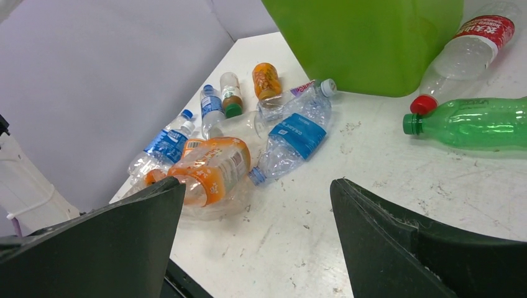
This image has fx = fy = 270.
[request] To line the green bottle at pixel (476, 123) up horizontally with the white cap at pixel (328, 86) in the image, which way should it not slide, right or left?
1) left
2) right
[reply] 2
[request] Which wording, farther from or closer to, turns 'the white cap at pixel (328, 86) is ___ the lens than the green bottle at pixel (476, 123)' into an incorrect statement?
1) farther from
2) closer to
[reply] 2
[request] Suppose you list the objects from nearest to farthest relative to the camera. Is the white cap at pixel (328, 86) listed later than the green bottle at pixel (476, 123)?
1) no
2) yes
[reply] 2
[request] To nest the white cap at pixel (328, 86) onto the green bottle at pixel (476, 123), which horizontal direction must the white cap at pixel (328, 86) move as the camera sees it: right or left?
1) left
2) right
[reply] 2
